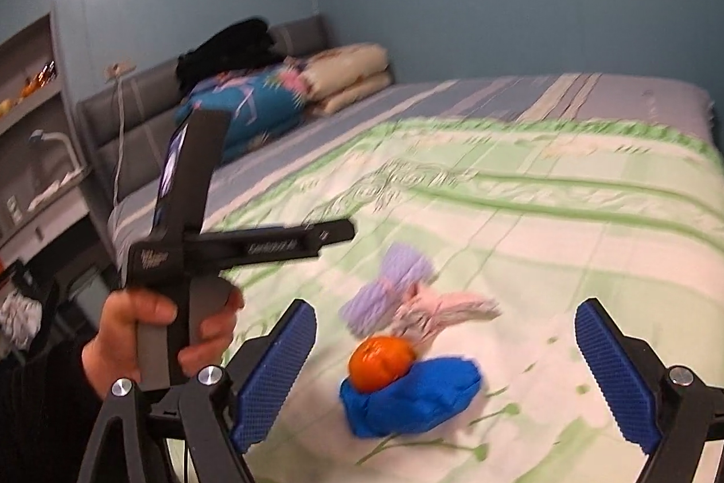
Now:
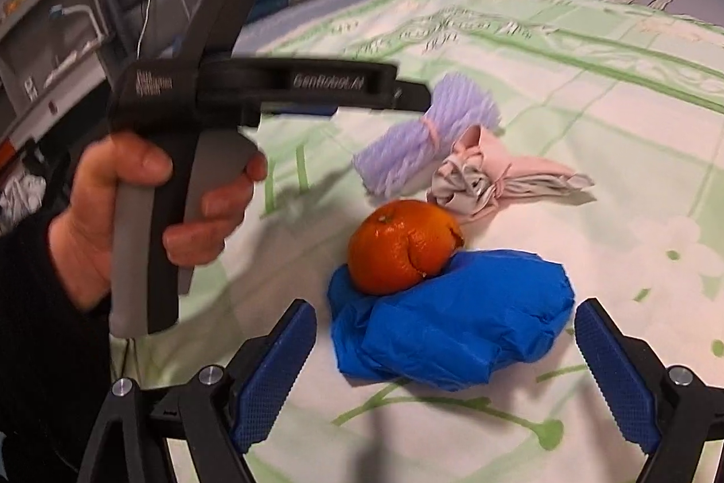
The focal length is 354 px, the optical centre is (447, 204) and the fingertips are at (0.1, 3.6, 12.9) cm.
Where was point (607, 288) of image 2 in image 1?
[506, 368]
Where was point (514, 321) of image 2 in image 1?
[443, 391]
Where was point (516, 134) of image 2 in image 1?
[446, 277]
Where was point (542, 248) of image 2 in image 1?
[465, 351]
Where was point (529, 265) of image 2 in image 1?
[456, 361]
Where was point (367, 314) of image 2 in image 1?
[365, 402]
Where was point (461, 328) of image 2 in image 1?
[417, 398]
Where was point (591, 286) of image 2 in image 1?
[498, 368]
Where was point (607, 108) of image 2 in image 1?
[512, 241]
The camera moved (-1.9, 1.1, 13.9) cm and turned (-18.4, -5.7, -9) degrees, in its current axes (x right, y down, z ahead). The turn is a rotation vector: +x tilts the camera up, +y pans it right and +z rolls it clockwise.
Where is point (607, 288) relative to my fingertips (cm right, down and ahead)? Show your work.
Match in image 1: (506, 368)
Lens distortion: too large to triangulate
Estimated depth ~ 17.4 cm
Right of the camera ~ 8.6 cm
Down from the camera ~ 4.6 cm
From the fingertips = (right, down, depth) - fingertips = (8.6, 4.6, 17.4) - (0.1, 3.6, 12.9) = (8.5, 1.0, 4.5) cm
Between the fingers? no
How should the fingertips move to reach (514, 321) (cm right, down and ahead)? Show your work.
Match in image 1: (443, 391)
Lens distortion: too large to triangulate
Estimated depth ~ 13.1 cm
Right of the camera ~ 2.6 cm
Down from the camera ~ 4.6 cm
From the fingertips = (right, down, depth) - fingertips = (2.6, 4.6, 13.1) - (0.1, 3.6, 12.9) = (2.5, 1.0, 0.2) cm
Between the fingers? maybe
